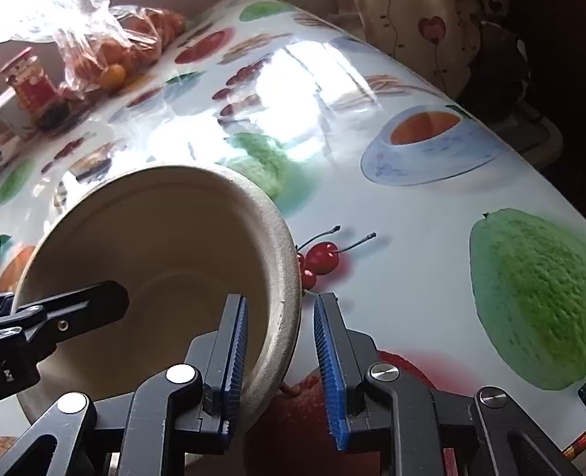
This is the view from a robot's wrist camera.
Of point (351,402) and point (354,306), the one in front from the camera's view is point (351,402).
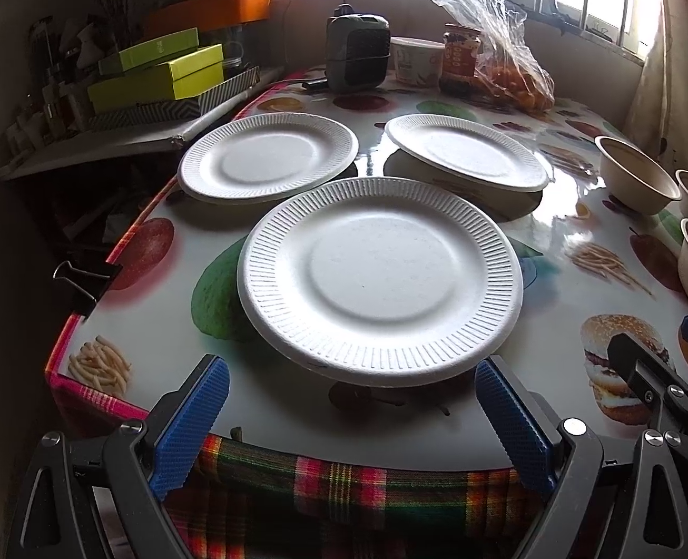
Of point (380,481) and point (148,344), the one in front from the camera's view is point (380,481).
